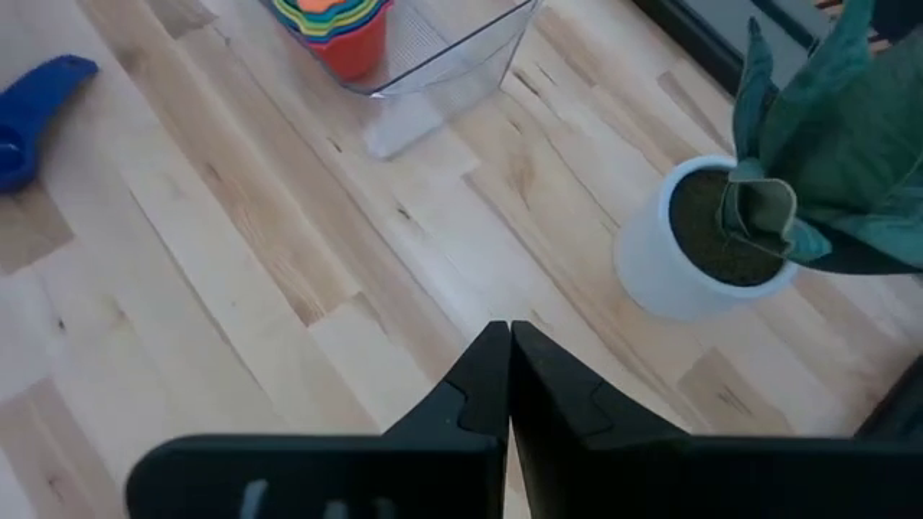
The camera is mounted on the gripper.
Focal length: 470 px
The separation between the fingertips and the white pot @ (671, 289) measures 23 centimeters.
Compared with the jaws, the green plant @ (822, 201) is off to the right.
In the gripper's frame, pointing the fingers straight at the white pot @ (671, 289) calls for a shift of 12 centimeters to the right and 7 centimeters down.
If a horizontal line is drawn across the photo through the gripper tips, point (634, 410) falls below it.
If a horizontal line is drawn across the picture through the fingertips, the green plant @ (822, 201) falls above it.
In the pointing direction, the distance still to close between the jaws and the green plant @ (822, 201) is 11 centimeters.
